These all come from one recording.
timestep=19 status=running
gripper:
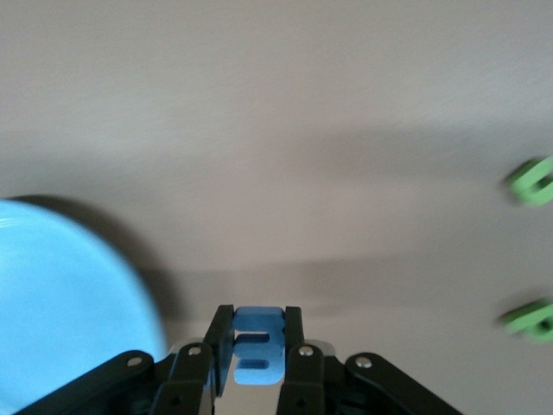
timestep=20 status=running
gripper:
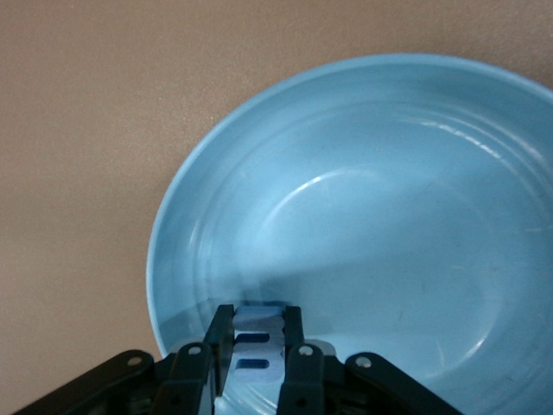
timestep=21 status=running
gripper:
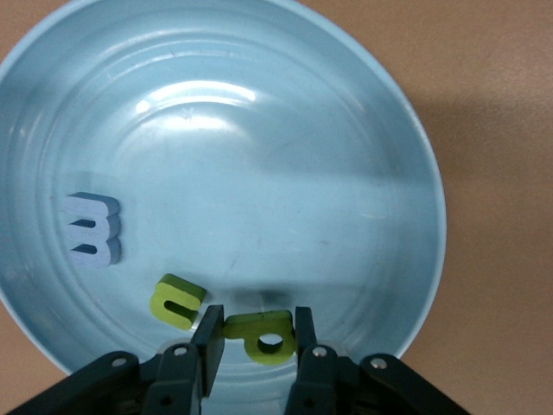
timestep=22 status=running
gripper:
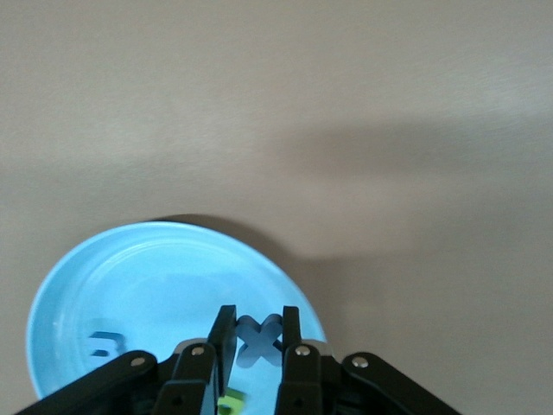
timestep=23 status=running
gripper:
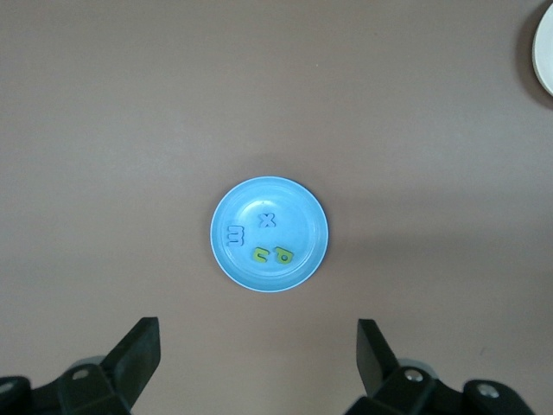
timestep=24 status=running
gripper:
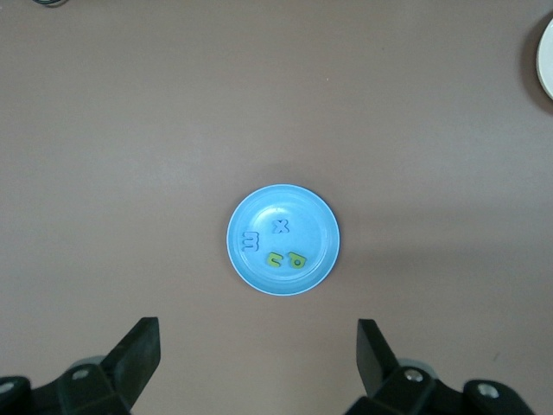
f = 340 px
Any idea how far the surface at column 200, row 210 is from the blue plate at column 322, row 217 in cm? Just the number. 22.5
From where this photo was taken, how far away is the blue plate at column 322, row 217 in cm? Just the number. 60.4
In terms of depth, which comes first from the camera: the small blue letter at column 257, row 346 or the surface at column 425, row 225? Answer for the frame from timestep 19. small blue letter at column 257, row 346
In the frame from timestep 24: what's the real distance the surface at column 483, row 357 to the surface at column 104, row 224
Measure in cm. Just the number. 75.3
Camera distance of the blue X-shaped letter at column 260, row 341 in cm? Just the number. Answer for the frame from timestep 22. 15.2
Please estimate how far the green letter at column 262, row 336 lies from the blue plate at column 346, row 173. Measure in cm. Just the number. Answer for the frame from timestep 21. 8.7
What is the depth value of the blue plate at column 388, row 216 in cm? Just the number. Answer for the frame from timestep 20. 14.7
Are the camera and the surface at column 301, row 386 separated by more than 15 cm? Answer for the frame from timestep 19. Nope
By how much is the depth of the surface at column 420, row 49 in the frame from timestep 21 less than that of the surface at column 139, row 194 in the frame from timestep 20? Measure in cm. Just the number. 3.3
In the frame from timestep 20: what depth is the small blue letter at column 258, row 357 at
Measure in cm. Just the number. 14.8
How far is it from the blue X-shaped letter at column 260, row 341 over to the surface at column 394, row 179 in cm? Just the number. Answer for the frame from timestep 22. 12.5
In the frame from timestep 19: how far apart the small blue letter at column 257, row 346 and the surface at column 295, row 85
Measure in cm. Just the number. 14.6
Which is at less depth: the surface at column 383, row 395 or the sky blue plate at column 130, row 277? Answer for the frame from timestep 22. surface at column 383, row 395
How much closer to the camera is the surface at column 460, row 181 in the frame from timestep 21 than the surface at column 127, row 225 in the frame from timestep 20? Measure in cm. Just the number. 2.4
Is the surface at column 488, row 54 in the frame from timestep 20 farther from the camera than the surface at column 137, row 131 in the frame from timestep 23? Nope
